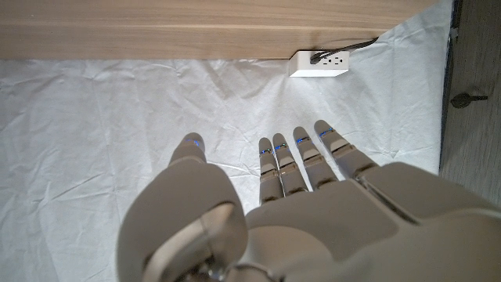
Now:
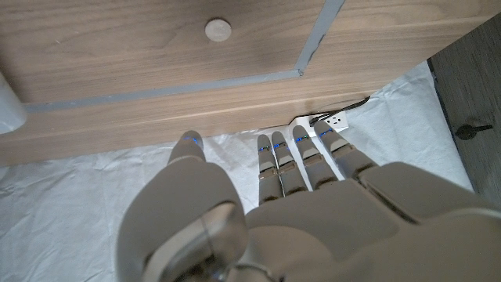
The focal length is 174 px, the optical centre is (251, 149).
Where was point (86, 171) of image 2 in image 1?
[75, 77]
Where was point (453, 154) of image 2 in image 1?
[437, 113]
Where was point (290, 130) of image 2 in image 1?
[289, 67]
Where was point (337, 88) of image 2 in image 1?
[346, 19]
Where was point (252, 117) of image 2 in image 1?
[252, 42]
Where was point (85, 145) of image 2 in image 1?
[71, 46]
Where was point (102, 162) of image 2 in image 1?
[92, 71]
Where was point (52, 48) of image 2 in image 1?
out of view
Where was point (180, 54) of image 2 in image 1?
out of view
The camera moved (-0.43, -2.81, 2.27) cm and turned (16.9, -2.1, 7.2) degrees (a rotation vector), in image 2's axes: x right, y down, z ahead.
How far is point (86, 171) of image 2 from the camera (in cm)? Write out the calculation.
In image 1: (75, 77)
Lens distortion: small, but non-square pixels can throw off triangulation
Depth ≈ 47.6 cm
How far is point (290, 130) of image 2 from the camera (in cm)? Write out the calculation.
In image 1: (289, 67)
Lens distortion: small, but non-square pixels can throw off triangulation
Depth ≈ 51.2 cm
